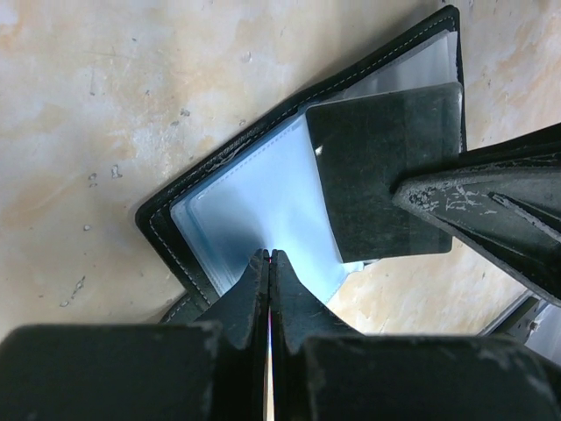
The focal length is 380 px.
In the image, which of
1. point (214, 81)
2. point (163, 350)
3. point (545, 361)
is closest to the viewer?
point (163, 350)

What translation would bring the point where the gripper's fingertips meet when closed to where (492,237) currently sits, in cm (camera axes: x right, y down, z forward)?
(9.1, -0.8, 0.7)

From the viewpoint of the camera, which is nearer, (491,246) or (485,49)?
(491,246)

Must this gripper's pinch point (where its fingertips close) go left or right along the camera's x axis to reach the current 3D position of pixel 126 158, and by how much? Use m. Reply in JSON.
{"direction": "left", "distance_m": 0.043}

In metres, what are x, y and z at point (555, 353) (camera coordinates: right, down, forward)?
(0.445, 0.231, 0.619)

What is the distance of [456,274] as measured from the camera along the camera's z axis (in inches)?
11.90

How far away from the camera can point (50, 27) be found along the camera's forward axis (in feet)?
0.30

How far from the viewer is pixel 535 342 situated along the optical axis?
1.701ft

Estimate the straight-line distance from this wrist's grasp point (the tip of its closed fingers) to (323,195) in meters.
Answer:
0.04

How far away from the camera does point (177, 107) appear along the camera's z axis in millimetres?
118

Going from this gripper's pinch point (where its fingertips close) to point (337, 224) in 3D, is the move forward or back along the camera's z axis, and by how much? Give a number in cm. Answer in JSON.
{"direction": "forward", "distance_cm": 2.2}

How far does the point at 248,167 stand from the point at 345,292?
0.355ft

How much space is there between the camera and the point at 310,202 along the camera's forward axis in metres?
0.16

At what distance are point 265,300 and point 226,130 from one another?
0.209 feet

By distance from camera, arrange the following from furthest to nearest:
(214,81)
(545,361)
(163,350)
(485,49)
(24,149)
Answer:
(545,361) > (485,49) > (214,81) > (24,149) > (163,350)

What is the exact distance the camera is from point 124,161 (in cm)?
11.3

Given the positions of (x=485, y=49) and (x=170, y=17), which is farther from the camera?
(x=485, y=49)

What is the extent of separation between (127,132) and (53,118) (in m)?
0.02

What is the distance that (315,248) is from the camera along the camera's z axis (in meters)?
0.17

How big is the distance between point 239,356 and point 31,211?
3.51 inches

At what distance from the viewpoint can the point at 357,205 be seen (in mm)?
165

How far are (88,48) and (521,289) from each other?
480 millimetres

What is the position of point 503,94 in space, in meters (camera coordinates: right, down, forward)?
(0.146, -0.076, 0.249)

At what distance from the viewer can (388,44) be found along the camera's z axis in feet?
0.53

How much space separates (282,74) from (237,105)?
0.072 ft

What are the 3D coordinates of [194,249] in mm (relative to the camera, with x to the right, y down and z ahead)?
(-31, 14, 136)

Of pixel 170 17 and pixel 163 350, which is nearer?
pixel 163 350
